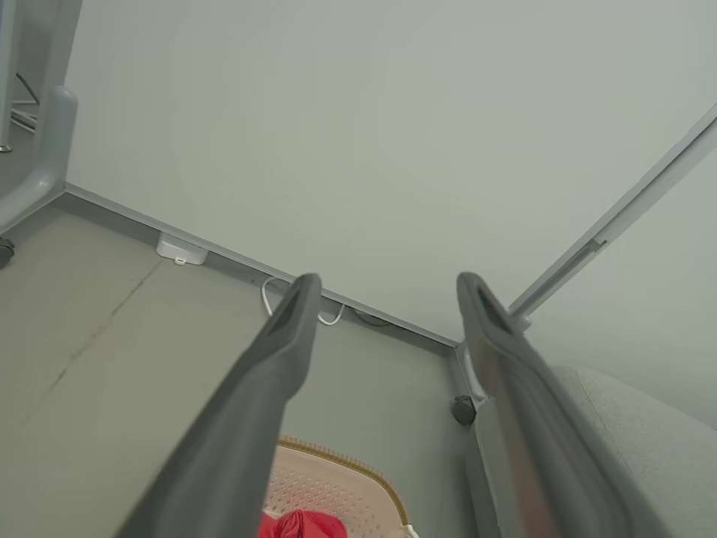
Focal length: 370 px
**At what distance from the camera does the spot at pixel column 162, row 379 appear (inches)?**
I'd say 23.6 in.

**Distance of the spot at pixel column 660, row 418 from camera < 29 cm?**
No

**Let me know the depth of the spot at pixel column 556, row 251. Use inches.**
It's 30.5 in away.

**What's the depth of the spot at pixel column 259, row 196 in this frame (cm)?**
Estimated at 70.0 cm.

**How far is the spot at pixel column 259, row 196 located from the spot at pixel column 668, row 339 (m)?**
Around 1.125 m.

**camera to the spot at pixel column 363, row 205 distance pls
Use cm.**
Close to 71.0 cm.

